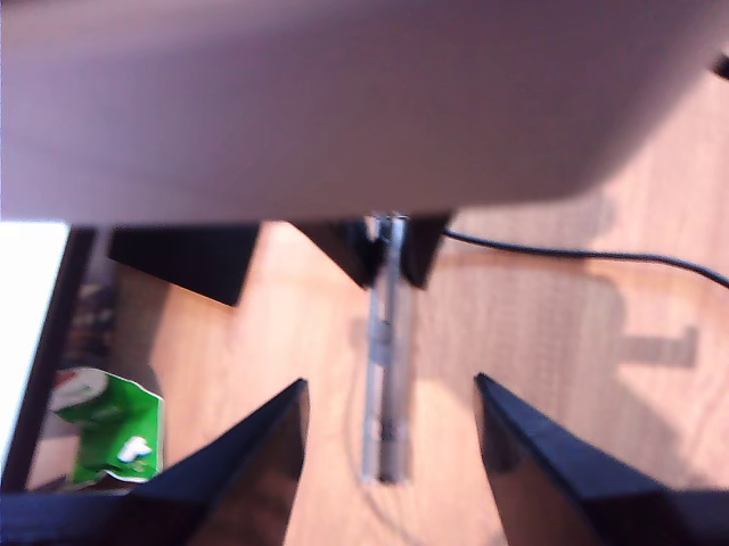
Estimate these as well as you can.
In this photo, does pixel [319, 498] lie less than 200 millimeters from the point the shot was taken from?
no
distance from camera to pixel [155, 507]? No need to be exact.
64 millimeters
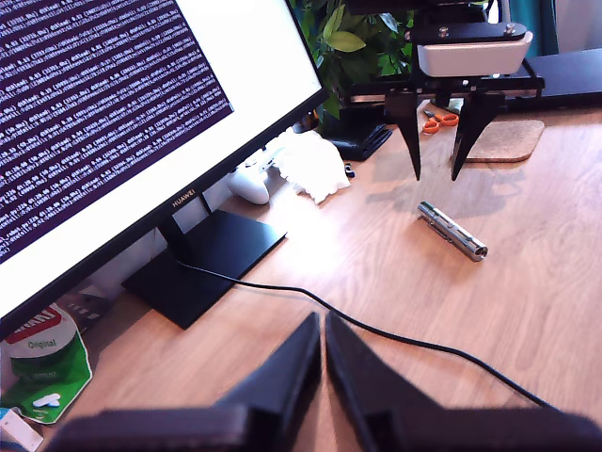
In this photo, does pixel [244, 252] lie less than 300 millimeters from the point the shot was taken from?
no
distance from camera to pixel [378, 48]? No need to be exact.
695 millimeters
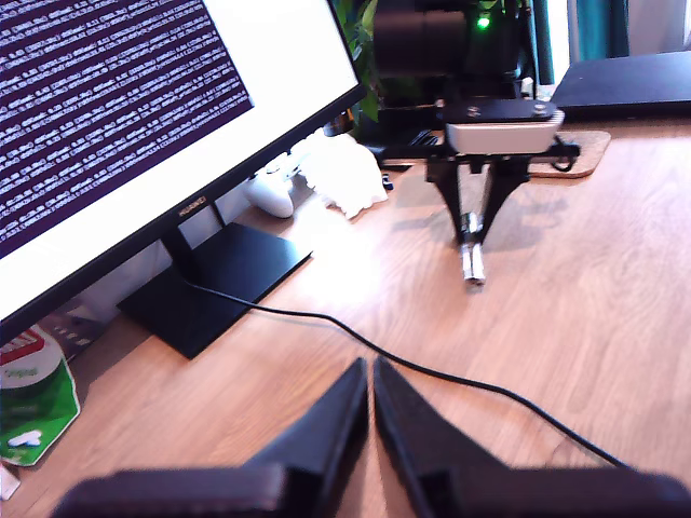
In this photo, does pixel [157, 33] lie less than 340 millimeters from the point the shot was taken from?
no
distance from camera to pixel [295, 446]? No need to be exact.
86 millimeters
